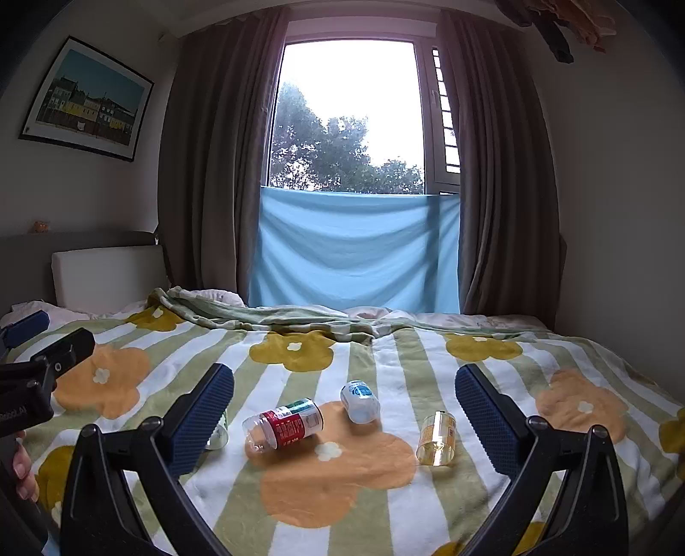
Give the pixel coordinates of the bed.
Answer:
(578, 364)

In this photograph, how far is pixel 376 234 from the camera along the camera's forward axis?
50.31 inches

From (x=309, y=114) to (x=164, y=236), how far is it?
1.019m

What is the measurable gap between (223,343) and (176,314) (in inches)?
10.59

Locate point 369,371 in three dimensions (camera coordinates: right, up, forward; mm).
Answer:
(69, -198, 639)

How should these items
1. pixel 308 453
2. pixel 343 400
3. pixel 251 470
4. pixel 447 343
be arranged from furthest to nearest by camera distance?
pixel 447 343 → pixel 343 400 → pixel 308 453 → pixel 251 470

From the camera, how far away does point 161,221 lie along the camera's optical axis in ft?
3.613

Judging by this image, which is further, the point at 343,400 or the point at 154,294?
the point at 154,294

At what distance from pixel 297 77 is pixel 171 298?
4.562 feet

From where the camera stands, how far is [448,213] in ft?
4.071

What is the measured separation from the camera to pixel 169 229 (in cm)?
111.0

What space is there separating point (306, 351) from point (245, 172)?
886 mm

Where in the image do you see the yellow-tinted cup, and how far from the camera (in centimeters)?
(437, 439), 33.2 centimeters

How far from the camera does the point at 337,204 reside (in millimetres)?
1266

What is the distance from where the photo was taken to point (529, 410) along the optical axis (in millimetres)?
397

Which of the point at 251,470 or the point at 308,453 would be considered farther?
the point at 308,453

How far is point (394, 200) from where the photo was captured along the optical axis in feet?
4.105

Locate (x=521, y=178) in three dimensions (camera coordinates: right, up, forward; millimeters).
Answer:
(882, 561, 988)

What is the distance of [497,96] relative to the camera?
0.903 meters
